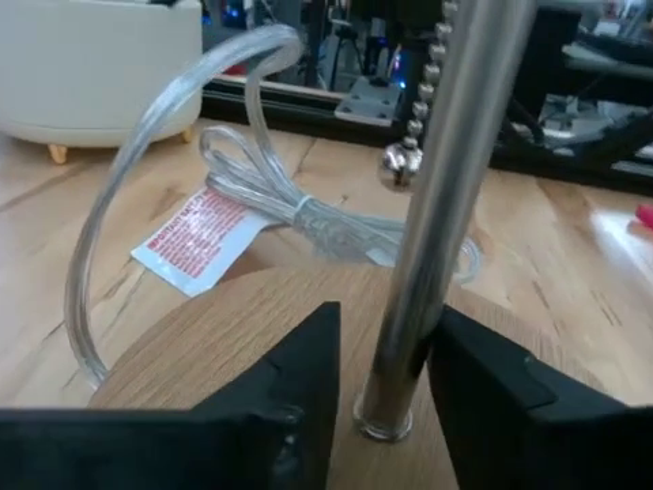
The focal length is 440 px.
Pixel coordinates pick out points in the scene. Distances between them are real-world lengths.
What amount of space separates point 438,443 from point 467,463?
1.17 inches

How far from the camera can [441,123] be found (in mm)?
75

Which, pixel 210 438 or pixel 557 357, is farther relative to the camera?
pixel 557 357

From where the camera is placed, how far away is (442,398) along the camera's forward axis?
0.091 meters

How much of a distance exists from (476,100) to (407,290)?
39 millimetres

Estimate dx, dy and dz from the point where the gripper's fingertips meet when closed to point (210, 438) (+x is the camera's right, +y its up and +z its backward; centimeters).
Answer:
(-2.4, 0.4, 7.4)

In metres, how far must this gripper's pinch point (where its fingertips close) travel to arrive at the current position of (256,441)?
0.074

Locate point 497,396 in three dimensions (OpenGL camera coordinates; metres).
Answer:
(0.026, -0.024, -0.067)

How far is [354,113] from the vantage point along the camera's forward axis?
43.9cm

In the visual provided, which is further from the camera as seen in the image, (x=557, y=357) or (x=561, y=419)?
(x=557, y=357)

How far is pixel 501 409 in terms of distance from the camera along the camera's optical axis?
6.5 cm

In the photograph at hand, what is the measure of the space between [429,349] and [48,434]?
0.249 ft

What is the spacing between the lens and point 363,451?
105 mm

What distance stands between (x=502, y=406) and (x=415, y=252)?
1.28 inches

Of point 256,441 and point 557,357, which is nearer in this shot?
point 256,441

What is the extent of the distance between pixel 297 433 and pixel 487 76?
0.198 feet

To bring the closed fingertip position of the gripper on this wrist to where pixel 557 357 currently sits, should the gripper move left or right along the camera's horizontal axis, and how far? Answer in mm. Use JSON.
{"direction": "right", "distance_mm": 54}

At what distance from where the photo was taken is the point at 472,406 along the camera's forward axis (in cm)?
7.6

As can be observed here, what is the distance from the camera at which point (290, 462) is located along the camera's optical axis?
0.053 m

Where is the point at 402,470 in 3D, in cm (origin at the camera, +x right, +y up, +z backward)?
(1.7, -5.2, -10.0)

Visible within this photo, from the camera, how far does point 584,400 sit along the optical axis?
6.0 cm

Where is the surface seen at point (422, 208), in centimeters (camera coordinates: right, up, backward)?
(1.8, 0.7, -8.3)

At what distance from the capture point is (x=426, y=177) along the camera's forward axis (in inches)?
3.15

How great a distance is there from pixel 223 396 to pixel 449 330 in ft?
0.155
